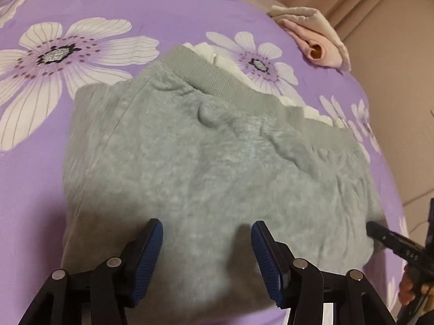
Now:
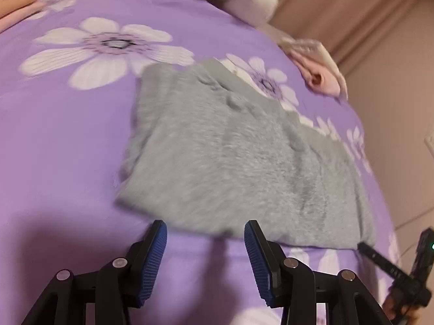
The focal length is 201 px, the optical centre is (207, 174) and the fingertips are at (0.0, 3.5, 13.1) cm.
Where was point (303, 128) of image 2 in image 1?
[309, 125]
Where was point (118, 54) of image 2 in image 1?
[53, 73]
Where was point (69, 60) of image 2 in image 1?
out of view
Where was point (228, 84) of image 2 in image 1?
[202, 84]
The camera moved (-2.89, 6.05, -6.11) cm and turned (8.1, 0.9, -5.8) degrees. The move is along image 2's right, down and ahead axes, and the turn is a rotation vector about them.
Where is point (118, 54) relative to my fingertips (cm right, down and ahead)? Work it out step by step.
Match in image 1: (53, 73)
Lens distortion: too large to triangulate
Estimated depth ≈ 21.0 cm
Right of the camera ≈ -11.8 cm
Down from the camera ≈ -15.7 cm
Offset = (right, down, depth) − fingertips = (-11.8, -15.7, 21.0) − (0.0, 3.5, 13.1) = (-11.8, -19.2, 7.9) cm
If I closed now, would that point be between the fingertips? no
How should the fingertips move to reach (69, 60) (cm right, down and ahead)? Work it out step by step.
Match in image 1: out of view, so can't triangulate
Estimated depth ≈ 16.2 cm
Right of the camera ≈ -16.0 cm
Down from the camera ≈ -13.1 cm
Offset = (right, down, depth) − fingertips = (-16.0, -13.1, 16.2) − (0.0, 3.5, 13.1) = (-16.0, -16.6, 3.1) cm
If I closed now, would that point be between the fingertips? no
